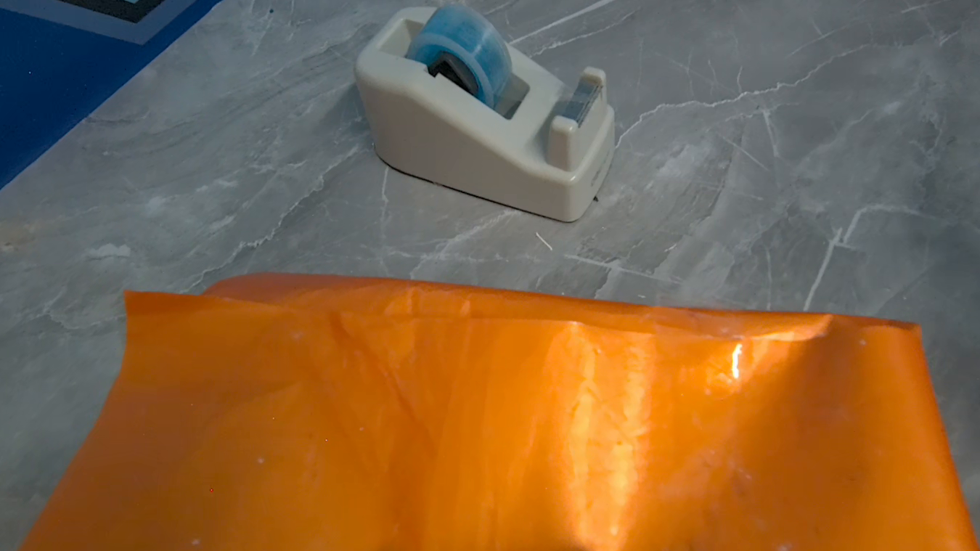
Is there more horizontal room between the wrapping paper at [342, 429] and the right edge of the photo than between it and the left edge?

yes

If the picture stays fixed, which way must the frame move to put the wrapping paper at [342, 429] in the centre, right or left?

left

